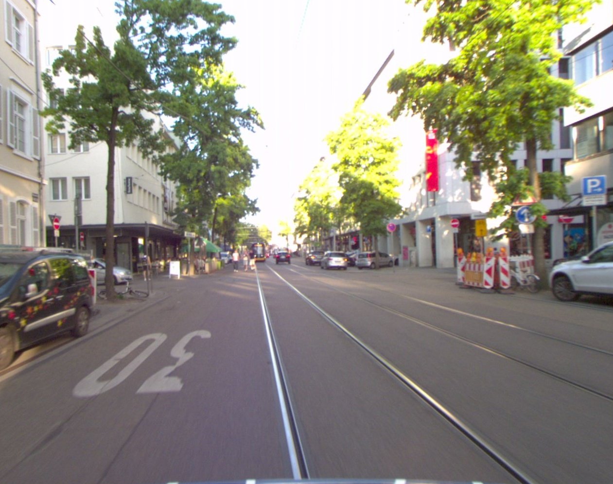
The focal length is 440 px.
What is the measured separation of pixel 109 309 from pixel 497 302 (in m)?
11.9

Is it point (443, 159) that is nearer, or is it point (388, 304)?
point (388, 304)

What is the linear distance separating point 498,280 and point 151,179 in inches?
1207

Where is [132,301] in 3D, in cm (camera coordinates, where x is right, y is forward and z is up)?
(-656, 1564, -221)

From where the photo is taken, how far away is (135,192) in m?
33.8

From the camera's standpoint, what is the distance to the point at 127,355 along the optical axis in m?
7.27

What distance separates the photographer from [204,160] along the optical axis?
33335 mm

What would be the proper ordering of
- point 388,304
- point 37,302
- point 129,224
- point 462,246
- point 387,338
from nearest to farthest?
point 37,302, point 387,338, point 388,304, point 129,224, point 462,246

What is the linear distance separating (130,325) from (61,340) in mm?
2592

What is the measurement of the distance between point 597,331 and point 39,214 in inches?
754

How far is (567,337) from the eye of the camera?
865 cm

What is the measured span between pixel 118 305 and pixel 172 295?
3905 millimetres

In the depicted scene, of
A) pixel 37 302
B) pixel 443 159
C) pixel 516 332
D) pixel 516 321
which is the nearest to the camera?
pixel 37 302

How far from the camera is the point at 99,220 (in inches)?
1157

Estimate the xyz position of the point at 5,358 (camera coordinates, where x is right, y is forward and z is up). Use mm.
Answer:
(-4513, 5987, -1735)

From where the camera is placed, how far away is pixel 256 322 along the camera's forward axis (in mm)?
10533

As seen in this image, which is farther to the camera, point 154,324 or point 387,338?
point 154,324

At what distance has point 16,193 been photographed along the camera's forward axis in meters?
15.9

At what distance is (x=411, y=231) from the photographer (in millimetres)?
41610

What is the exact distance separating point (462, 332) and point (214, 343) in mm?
4843

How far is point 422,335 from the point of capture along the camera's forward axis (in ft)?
28.5

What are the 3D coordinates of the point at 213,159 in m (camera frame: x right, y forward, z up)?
(-7.54, 33.98, 6.36)

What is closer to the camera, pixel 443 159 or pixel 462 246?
pixel 443 159
